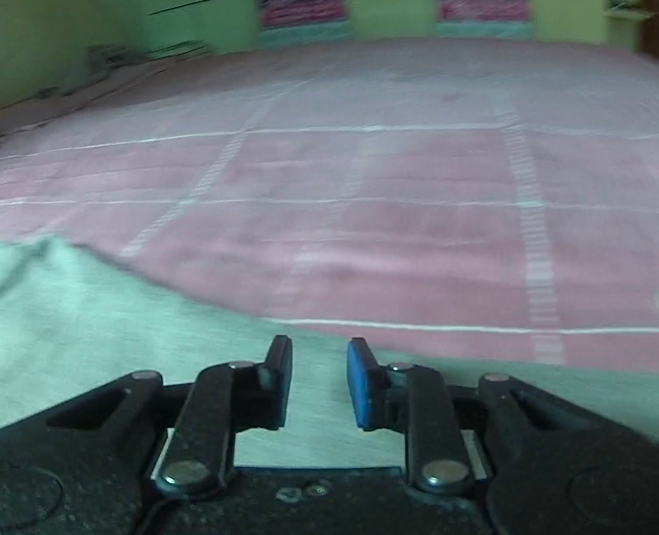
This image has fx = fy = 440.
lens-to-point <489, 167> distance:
357 millimetres
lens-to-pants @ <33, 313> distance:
262 millimetres
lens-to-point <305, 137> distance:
474 millimetres
